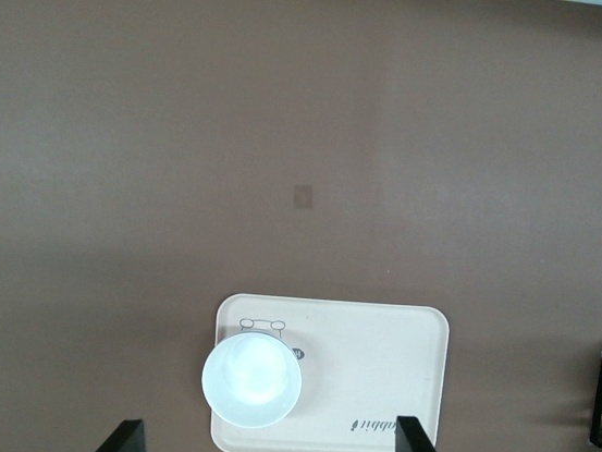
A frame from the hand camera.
Please work out how wide the white cup is. Give it in centimetres. Digits only. Answer: 11.9
Give me the depth of the white cup. Give it in centimetres. Digits only. Answer: 54.6
